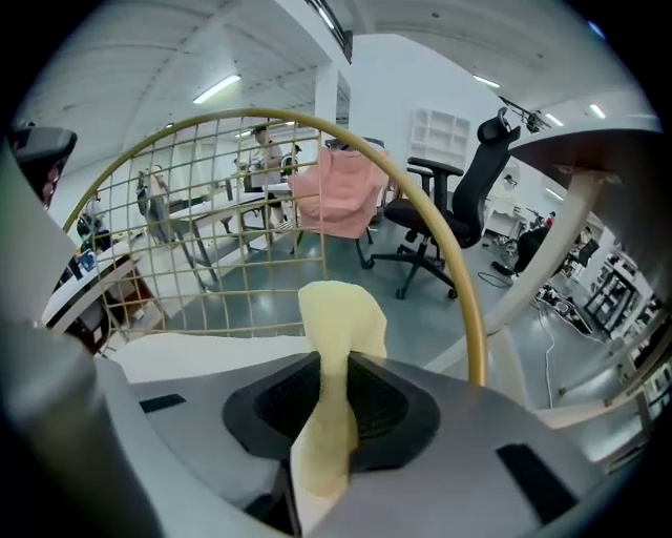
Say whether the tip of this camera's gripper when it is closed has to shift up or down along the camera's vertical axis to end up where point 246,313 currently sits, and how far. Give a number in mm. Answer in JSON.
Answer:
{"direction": "down", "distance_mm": 186}

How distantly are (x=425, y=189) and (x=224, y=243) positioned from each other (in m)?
1.671

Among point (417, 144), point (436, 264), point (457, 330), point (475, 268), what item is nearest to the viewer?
point (457, 330)

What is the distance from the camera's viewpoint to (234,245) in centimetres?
115.2

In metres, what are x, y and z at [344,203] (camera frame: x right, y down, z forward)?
(0.052, -0.442, 0.954)

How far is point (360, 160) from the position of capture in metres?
1.190

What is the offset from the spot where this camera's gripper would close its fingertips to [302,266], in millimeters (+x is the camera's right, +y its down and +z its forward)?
(-250, -102, 1078)

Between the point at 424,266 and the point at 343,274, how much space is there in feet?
1.829

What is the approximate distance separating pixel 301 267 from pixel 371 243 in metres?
0.741

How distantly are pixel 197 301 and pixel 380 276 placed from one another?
50.23 inches

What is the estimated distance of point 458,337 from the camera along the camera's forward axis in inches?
26.14

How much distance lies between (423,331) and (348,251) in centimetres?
88.1

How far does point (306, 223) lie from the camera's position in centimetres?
110.5

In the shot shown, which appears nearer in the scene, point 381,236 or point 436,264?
point 436,264

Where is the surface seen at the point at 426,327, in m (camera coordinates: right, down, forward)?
(0.469, 0.284, 0.734)

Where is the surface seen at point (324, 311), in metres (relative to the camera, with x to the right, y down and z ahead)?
(-0.009, 0.028, 0.113)

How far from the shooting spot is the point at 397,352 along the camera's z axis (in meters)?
0.632

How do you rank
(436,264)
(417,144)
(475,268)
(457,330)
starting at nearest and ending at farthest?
(457,330), (436,264), (475,268), (417,144)

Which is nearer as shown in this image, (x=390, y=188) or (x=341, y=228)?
(x=341, y=228)

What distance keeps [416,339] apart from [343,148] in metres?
1.919

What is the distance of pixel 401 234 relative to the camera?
69.08 inches

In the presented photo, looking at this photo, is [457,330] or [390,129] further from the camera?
[390,129]

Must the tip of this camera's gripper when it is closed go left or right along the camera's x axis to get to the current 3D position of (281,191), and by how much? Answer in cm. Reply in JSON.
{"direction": "left", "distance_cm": 61.2}

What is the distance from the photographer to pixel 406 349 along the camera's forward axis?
0.641 meters

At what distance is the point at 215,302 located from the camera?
2.911ft

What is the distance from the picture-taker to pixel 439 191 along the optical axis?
0.563m

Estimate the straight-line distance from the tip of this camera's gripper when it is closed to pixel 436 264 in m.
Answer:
0.938
